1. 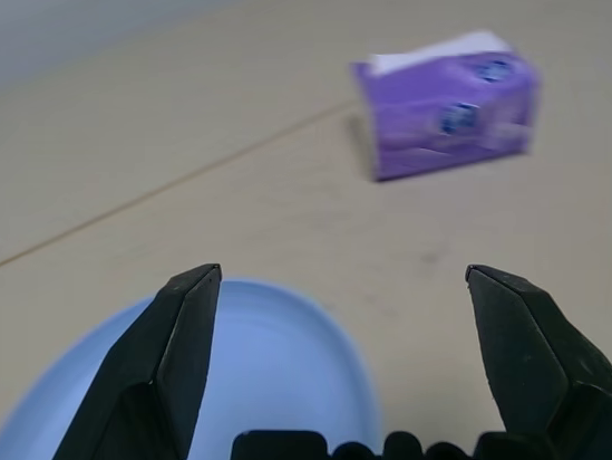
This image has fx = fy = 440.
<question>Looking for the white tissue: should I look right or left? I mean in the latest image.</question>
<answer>Right.</answer>
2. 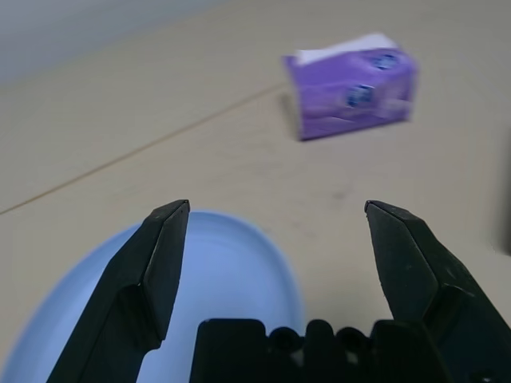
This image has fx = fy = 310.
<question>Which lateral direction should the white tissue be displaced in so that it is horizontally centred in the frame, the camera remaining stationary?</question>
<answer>Left.</answer>
